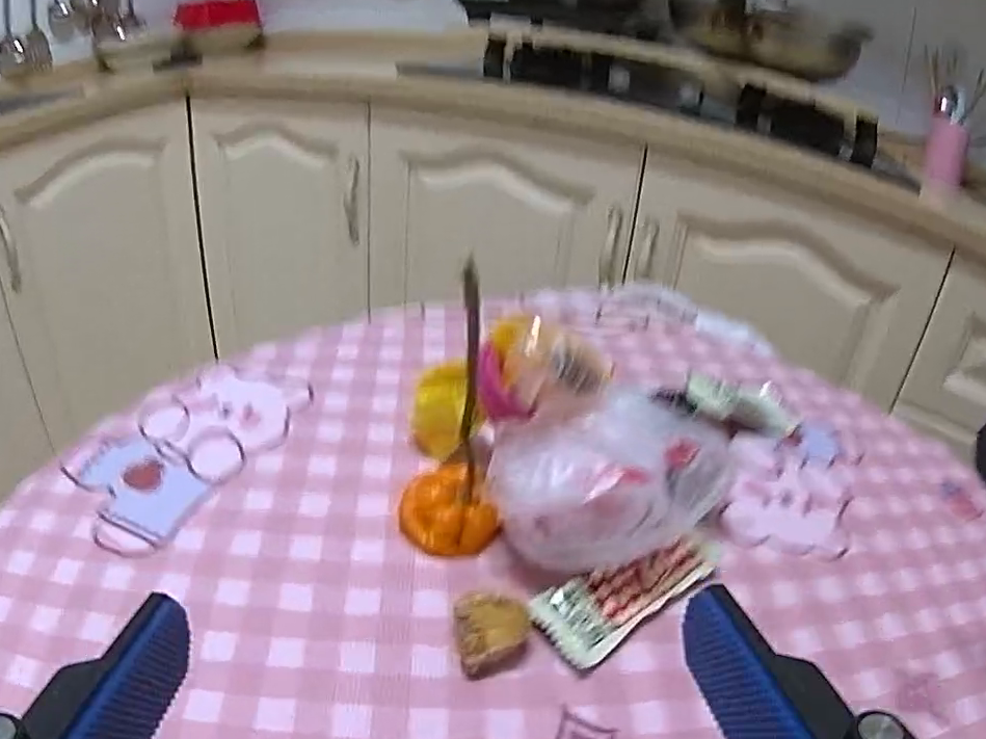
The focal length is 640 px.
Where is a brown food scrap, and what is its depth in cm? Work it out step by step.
Position in the image: (488, 632)
Edges: (454, 638), (532, 625)
Size in the image = √((532 − 454)² + (638 − 625)²) = 79 px
Physical size ≈ 2.6 cm
Depth = focal length × physical size / size in the image = 640 × 2.6 / 79 = 21.1 cm
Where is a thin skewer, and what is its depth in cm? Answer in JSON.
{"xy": [473, 370], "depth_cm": 24.9}
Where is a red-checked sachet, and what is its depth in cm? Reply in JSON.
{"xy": [627, 594], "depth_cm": 22.2}
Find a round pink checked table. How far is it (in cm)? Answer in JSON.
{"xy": [325, 661], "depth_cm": 20.3}
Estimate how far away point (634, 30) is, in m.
0.785
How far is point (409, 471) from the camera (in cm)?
28.2
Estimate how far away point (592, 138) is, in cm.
72.9
